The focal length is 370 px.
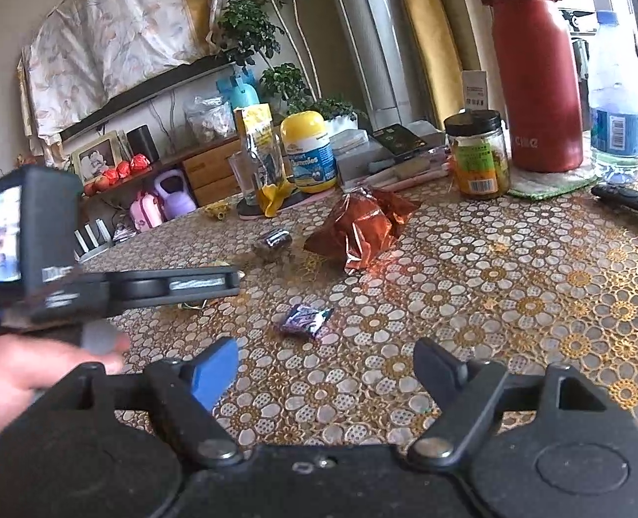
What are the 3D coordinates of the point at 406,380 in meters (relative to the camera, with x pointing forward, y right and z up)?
(0.192, 0.048, -0.067)

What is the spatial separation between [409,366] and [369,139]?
0.38 metres

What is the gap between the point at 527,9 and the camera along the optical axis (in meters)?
0.27

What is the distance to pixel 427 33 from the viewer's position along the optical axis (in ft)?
4.00

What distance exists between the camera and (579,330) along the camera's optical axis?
17.4 centimetres

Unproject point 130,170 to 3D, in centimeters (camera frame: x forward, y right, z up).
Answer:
(159.9, -92.5, 43.2)

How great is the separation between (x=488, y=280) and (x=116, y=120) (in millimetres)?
1957

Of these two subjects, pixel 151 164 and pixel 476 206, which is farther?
pixel 151 164

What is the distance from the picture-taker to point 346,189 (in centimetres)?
47.2

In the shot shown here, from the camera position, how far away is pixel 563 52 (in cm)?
28.3

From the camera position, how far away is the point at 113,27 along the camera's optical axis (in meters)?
1.28

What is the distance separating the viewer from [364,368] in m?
0.21

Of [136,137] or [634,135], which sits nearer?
[634,135]

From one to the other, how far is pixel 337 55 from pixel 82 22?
130.9 cm

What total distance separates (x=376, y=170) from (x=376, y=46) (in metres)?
1.17

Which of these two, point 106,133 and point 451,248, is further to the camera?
point 106,133

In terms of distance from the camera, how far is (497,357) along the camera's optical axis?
7.19 inches

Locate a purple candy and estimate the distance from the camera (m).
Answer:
(304, 318), 0.250 m
